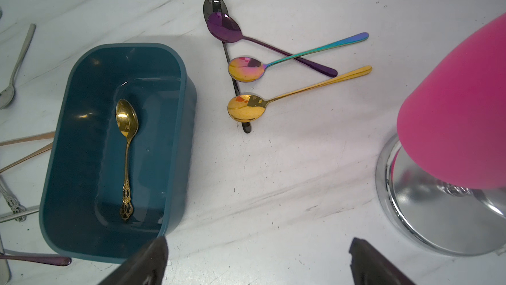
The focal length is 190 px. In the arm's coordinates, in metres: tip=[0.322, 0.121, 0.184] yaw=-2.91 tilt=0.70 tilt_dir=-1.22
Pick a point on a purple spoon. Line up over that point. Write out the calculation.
Purple spoon: pixel (224, 28)
Where the gripper would land: (270, 210)
Error right in the image ≈ -0.068 m
Error up in the image ≈ 0.246 m
Image right, in the arm's axes = (cos(yaw), sin(yaw)) = (cos(-2.91), sin(-2.91)) = (-0.973, -0.230)
Image up, in the arm's axes = (-sin(yaw), cos(yaw)) = (0.230, -0.973)
Move = error right * image right + error up * image up = -0.068 * (-0.973, -0.230) + 0.246 * (0.230, -0.973) = (0.123, -0.224) m
Goal = tip + move = (0.322, 0.121) + (0.123, -0.224) = (0.445, -0.103) m
Length of the move = sqrt(0.123^2 + (-0.224)^2) = 0.256 m
Lined up before the move (within 0.02 m)? 0.256 >= 0.02, so no
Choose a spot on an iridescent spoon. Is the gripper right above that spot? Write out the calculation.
Iridescent spoon: pixel (247, 69)
Where the gripper would land: (270, 210)
Error right in the image ≈ -0.032 m
Error up in the image ≈ 0.182 m
Image right, in the arm's axes = (cos(yaw), sin(yaw)) = (cos(-2.91), sin(-2.91)) = (-0.973, -0.230)
Image up, in the arm's axes = (-sin(yaw), cos(yaw)) = (0.230, -0.973)
Move = error right * image right + error up * image up = -0.032 * (-0.973, -0.230) + 0.182 * (0.230, -0.973) = (0.073, -0.170) m
Goal = tip + move = (0.322, 0.121) + (0.073, -0.170) = (0.395, -0.049) m
Length of the move = sqrt(0.073^2 + (-0.170)^2) = 0.185 m
Lined up (within 0.02 m)? 0.185 >= 0.02, so no
